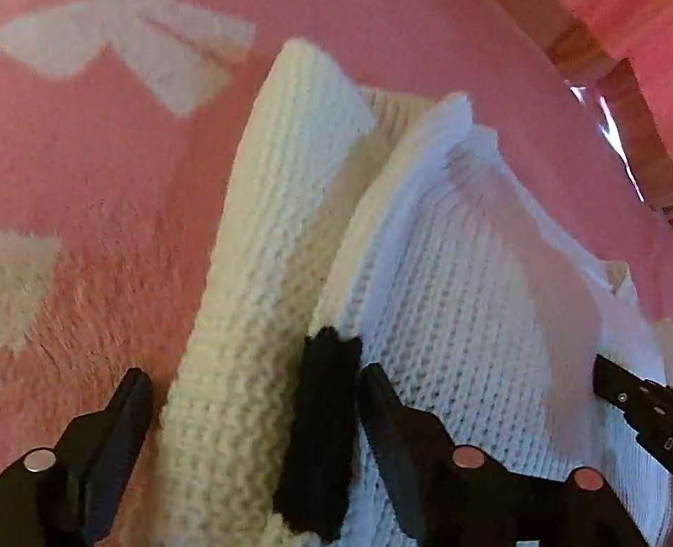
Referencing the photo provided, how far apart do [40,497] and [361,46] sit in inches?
10.16

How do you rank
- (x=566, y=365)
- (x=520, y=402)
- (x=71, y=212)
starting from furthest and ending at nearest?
(x=566, y=365) > (x=520, y=402) > (x=71, y=212)

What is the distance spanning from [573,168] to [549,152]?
0.05 m

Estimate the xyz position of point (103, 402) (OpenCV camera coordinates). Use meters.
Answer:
(-0.061, 0.035, 0.102)

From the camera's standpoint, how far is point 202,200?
5.40 inches

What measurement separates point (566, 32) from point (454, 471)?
22.21 inches

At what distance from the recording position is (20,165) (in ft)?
0.34

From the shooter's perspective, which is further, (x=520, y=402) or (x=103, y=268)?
(x=520, y=402)

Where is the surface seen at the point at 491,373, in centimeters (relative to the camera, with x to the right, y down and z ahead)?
(6.6, 4.1, 17.3)

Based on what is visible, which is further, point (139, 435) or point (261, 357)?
point (261, 357)

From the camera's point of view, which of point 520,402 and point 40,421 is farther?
point 520,402

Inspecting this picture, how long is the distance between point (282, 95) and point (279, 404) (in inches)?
4.29

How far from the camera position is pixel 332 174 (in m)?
0.15

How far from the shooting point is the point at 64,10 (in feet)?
0.42

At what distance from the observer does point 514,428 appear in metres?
0.17

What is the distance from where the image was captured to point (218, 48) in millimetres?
167

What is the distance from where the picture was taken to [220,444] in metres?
0.10

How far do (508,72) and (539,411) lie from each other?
317mm

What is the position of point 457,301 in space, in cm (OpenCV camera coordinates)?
(5.0, 1.1, 17.5)

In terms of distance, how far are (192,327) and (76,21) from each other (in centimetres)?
13.0

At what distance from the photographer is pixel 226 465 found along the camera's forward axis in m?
0.10

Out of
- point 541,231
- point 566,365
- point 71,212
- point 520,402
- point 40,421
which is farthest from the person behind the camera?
point 541,231

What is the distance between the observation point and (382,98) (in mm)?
201
